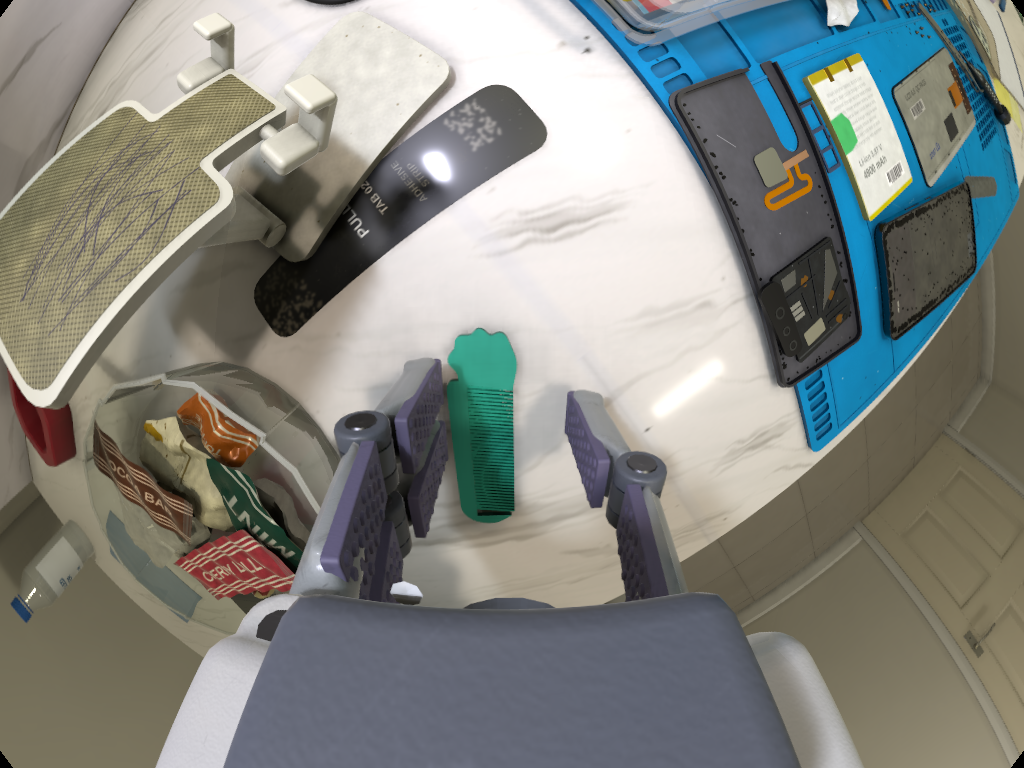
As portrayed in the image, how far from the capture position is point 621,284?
0.152m

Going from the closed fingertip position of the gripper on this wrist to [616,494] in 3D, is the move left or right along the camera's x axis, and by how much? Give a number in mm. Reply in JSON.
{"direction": "right", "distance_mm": 31}

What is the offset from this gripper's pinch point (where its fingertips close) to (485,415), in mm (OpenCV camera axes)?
(-10, -3, 41)

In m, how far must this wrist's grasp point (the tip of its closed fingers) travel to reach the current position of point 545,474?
0.067

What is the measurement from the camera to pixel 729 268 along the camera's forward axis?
148mm

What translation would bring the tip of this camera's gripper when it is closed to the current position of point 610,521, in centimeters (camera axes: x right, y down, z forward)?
(3.1, 2.2, -3.0)

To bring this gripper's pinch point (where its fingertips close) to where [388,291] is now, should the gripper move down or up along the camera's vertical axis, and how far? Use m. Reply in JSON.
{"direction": "up", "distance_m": 0.057}

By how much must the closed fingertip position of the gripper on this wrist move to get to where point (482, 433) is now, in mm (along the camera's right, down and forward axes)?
(-12, 6, 45)

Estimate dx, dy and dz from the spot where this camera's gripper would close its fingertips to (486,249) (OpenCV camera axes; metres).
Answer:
(-0.008, -0.072, 0.014)

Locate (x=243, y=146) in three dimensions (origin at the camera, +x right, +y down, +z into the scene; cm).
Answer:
(-6.6, -5.9, 6.4)

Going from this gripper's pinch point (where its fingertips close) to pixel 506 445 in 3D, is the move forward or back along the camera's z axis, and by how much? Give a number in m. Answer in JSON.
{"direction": "forward", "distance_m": 0.048}

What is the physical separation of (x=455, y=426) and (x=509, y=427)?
0.025 m

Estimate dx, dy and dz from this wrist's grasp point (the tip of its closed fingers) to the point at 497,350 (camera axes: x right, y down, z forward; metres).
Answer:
(-0.004, -0.032, 0.028)

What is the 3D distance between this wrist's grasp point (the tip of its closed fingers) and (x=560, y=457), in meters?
0.063

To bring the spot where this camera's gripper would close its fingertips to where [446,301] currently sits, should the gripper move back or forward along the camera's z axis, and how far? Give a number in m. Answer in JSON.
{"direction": "forward", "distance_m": 0.022}

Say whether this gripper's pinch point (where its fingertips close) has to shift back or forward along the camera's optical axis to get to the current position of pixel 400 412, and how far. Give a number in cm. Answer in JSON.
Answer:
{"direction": "back", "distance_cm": 3.3}

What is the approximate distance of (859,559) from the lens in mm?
1198

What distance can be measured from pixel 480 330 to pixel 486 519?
104 millimetres

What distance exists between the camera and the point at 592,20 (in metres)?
0.103

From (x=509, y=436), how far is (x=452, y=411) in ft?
0.097
